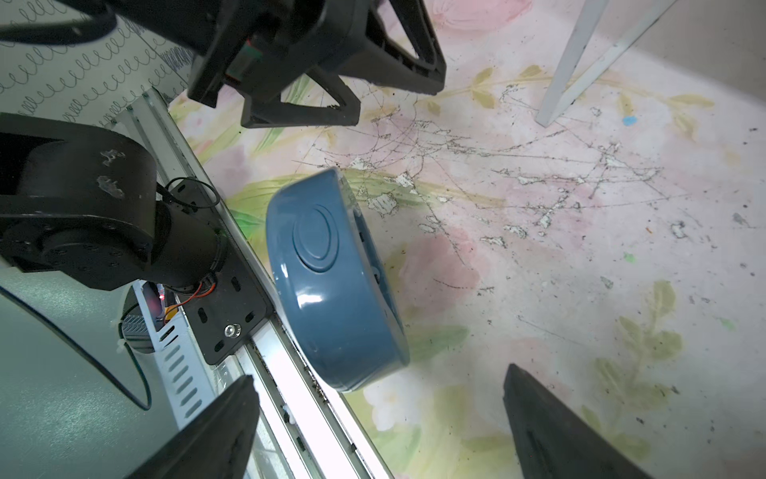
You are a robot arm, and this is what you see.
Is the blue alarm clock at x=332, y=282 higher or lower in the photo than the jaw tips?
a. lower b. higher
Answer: b.
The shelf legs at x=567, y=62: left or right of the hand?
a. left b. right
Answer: b.
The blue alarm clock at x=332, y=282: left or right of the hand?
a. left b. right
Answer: a.
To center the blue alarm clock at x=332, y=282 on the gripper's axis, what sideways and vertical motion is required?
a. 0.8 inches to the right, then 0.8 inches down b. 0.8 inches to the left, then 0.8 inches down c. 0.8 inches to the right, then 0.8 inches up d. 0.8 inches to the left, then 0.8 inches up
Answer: d.
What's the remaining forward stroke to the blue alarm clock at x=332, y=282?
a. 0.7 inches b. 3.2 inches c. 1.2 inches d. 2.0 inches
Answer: c.
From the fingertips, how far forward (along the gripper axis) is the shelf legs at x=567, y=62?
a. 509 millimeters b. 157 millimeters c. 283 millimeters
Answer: b.
